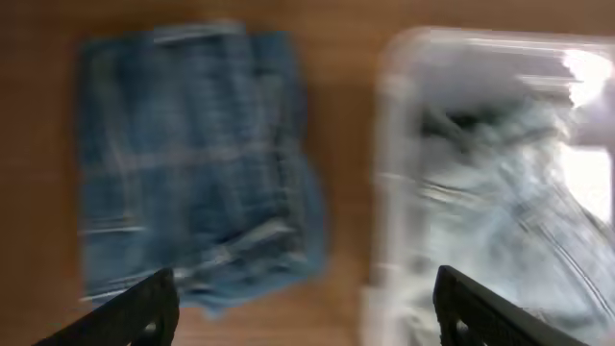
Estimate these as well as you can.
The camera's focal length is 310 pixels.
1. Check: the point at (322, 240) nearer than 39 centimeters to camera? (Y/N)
Y.
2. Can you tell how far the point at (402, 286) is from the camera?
30.8 centimeters.
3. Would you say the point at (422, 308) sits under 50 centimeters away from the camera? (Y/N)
Y.
